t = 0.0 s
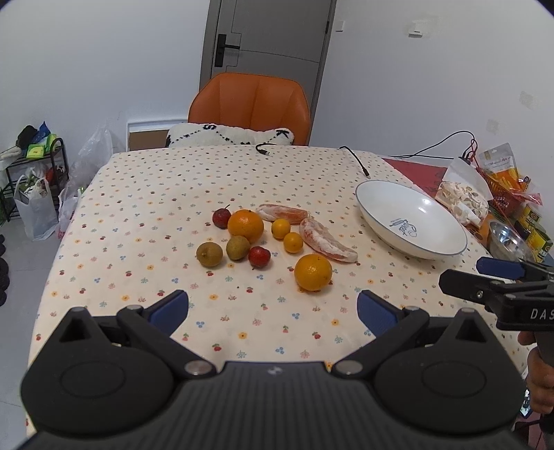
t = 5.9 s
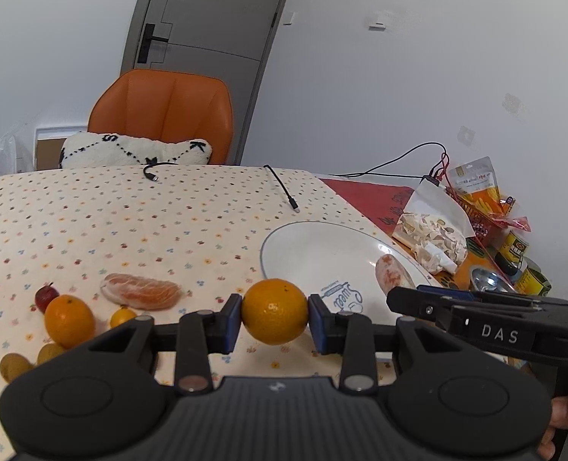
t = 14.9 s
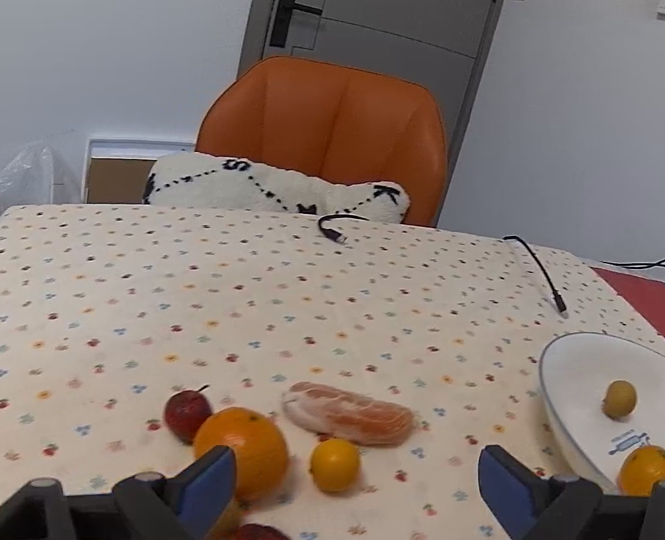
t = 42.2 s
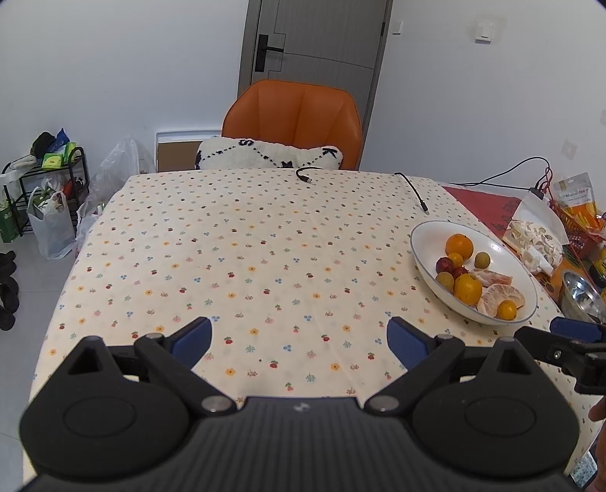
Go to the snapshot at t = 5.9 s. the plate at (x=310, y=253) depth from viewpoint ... 334 mm
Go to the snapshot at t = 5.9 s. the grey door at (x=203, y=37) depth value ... 1296 mm
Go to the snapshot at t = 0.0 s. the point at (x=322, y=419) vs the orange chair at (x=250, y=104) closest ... the point at (x=322, y=419)
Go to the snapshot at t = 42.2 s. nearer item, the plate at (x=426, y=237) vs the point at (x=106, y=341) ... the point at (x=106, y=341)
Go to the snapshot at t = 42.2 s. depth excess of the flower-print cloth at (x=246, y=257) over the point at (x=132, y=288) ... 72 mm
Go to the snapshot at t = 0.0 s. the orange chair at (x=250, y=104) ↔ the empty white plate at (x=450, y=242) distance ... 887 mm
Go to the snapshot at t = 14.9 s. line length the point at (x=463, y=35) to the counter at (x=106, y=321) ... 1738 mm
